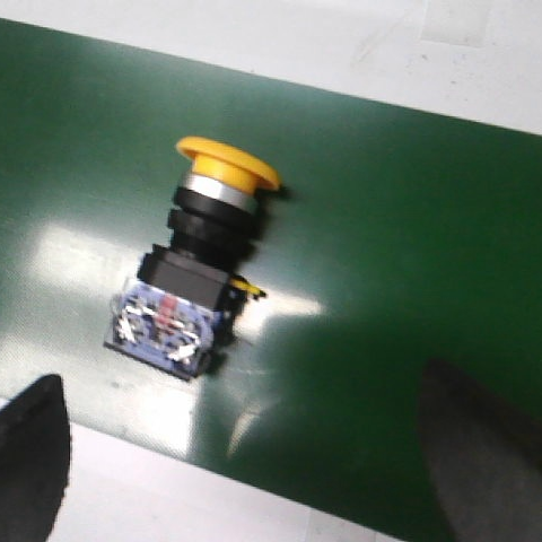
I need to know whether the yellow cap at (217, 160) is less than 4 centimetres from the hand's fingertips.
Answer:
nope
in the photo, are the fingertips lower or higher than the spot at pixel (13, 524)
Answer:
higher
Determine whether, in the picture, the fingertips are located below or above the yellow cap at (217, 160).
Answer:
below
